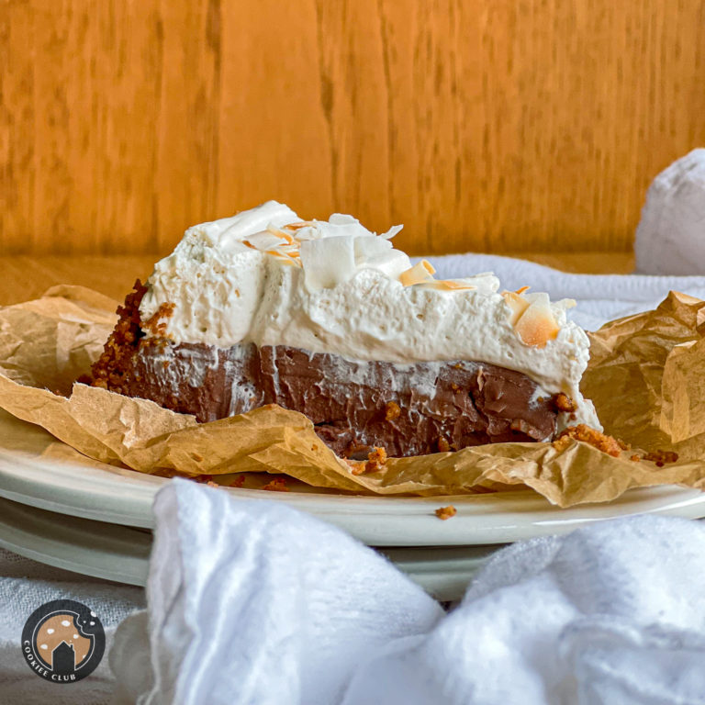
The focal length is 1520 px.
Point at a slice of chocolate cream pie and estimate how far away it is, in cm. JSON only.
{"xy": [345, 341], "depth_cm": 36.0}
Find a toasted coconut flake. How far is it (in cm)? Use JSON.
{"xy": [537, 324], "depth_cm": 35.3}
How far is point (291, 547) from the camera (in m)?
0.241
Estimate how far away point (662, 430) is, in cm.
36.6
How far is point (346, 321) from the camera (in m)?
0.359
